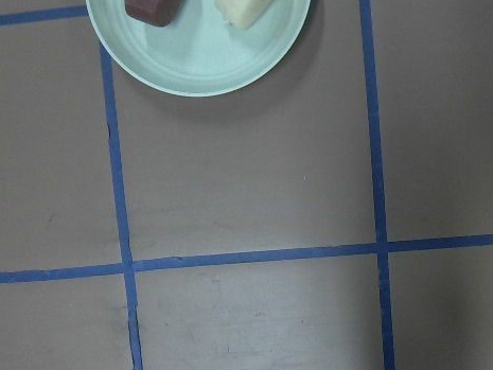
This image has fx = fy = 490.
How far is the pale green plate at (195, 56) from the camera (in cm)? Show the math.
Real span ≈ 16.7 cm
Opposite edges: (101, 41), (293, 41)
Span in pixels = 293 − 101 = 192 px
Depth = focal length × real span ÷ span in pixels = 490 × 16.7 ÷ 192 = 42.6 cm
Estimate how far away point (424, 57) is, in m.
0.439
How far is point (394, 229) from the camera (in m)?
0.451
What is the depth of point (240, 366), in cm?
46.8
